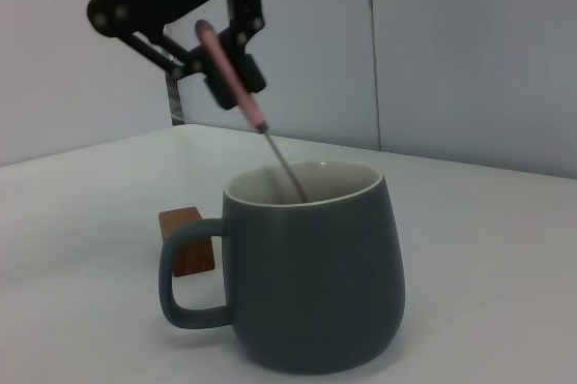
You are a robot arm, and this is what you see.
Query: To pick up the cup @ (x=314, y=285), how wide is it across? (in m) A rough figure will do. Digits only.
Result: 0.12
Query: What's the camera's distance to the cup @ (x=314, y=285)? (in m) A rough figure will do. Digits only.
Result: 0.28
